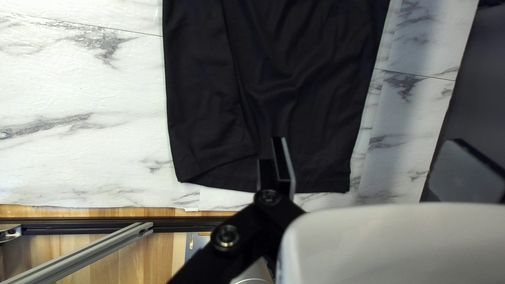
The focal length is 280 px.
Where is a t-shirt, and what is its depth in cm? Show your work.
Pixel: (305, 94)
Endpoints: (166, 96), (365, 96)
Size in pixels = 365 − 166 = 199 px
Physical size ≈ 34.0 cm
Distance = focal length × physical size / size in pixels = 280 × 34.0 / 199 = 47.8 cm
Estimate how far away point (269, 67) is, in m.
0.44
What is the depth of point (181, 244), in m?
0.50
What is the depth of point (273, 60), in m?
0.44
